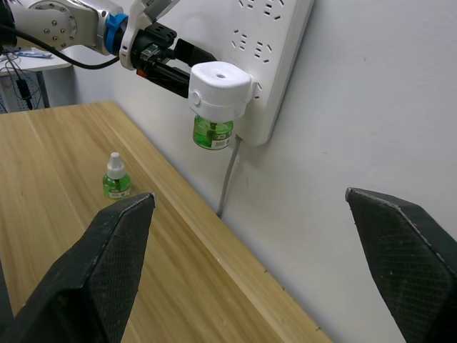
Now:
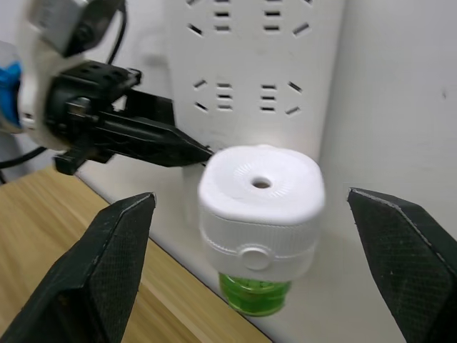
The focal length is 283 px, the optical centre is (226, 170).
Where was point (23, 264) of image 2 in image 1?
[78, 158]
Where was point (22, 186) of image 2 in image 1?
[82, 109]
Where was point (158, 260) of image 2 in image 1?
[175, 178]
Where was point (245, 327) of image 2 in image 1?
[227, 231]
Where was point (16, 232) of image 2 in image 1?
[75, 138]
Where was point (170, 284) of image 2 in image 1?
[180, 194]
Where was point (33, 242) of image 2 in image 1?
[87, 147]
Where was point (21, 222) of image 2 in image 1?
[79, 133]
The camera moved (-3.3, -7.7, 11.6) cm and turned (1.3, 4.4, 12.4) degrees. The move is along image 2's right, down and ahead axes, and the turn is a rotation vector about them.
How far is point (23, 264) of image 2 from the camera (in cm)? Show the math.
Same point in image 1: (78, 158)
Lens distortion: small
Without the rotation = (78, 158) rotated by (-1.3, -4.4, -12.4) degrees = (51, 200)
Shift in y = 200 - 264 = -64 px
Pixels from centre = 200 - 170 = 30 px
Depth = (focal length * move down - pixels from centre * move ahead) / shift = (283 * (-7.7) - 30 * 11.6) / (-64) = (-2179.1 - 348) / (-64) = -2527.1 / (-64) = 39.5 cm
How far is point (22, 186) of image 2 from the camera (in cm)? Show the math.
Same point in image 1: (82, 109)
Lens distortion: small
Without the rotation = (82, 109) rotated by (-1.3, -4.4, -12.4) degrees = (45, 149)
Shift in y = 149 - 186 = -37 px
Pixels from centre = 149 - 170 = -21 px
Depth = (focal length * move down - pixels from centre * move ahead) / shift = (283 * (-7.7) - (-21) * 11.6) / (-37) = (-2179.1 - (-243.6)) / (-37) = -1935.5 / (-37) = 52.3 cm
